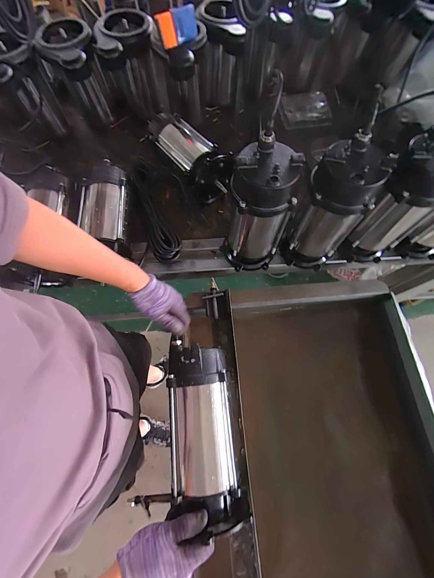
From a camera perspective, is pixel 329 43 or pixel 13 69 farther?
pixel 329 43

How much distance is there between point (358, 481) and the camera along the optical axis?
615mm

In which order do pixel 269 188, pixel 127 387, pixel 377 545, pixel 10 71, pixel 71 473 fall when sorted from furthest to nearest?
pixel 10 71, pixel 377 545, pixel 127 387, pixel 269 188, pixel 71 473

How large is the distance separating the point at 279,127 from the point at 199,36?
0.36 meters

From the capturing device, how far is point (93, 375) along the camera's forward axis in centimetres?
34.5

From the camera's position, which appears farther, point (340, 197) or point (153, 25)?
point (153, 25)

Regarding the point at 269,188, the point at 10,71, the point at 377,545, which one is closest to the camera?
the point at 269,188

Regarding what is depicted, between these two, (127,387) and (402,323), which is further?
(402,323)

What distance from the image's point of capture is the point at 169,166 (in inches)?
27.40

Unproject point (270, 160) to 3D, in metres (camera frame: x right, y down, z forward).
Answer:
(0.091, -0.216, 0.401)

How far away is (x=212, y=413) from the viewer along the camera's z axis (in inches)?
16.19

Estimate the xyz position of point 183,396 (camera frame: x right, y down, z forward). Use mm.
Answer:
(-60, 192, 425)

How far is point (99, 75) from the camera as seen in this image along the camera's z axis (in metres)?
0.79

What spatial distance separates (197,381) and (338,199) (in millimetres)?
414

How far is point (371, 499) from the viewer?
589 mm

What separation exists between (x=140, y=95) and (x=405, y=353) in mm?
1203

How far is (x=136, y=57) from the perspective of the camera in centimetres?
72.4

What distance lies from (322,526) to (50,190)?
3.541 feet

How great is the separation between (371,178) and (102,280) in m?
0.51

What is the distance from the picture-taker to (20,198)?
1.127ft

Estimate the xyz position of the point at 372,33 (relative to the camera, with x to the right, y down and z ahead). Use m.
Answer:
(0.499, -0.819, 0.763)

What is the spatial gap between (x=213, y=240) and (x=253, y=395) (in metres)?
0.42

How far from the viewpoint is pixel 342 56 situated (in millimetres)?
867
